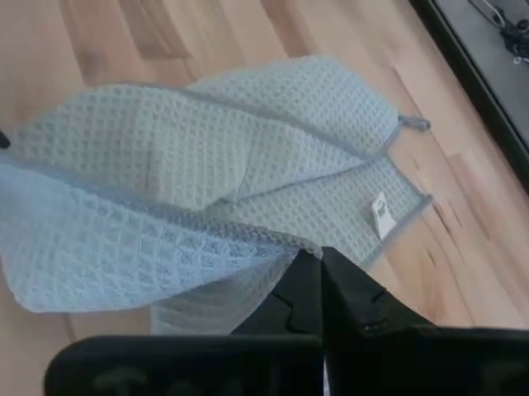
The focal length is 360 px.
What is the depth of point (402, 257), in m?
0.293
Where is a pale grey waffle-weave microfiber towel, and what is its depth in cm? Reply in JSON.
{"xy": [161, 191], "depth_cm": 21.8}
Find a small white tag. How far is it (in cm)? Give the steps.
Position in the image: (387, 223)
Opposite edges: (374, 199), (388, 232)
Apparent span = sqrt((388 - 374)^2 + (232 - 199)^2) = 36 px
Actual span: about 3.0 cm
Distance = focal length * actual span / apparent span = 360 * 3.0 / 36 = 30.0 cm
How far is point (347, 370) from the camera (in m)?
0.071
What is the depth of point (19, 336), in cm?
17.9
